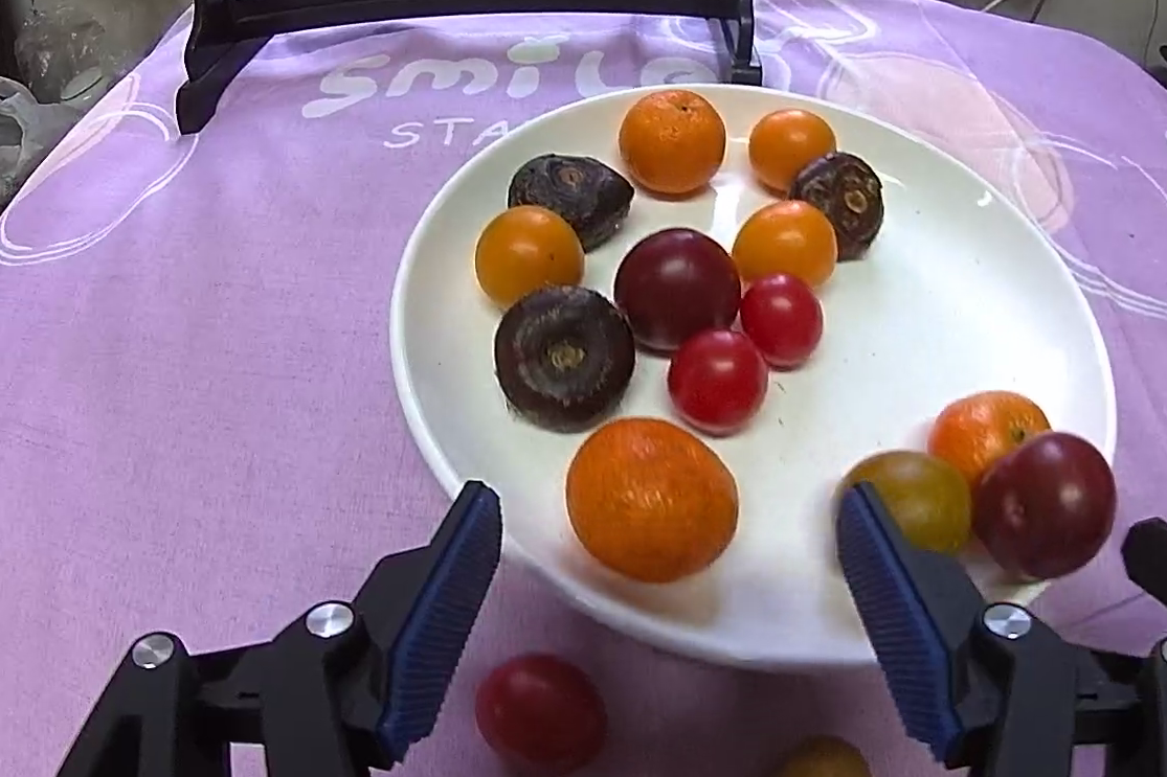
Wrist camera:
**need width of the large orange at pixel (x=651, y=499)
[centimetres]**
4.4 cm

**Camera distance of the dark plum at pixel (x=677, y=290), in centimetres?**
19.7 cm

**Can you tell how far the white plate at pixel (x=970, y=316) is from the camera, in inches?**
9.7 in

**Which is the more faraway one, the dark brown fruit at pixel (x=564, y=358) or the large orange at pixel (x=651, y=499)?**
the dark brown fruit

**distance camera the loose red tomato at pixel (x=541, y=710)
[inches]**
5.0 in

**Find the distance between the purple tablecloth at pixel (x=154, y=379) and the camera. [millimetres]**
190 mm

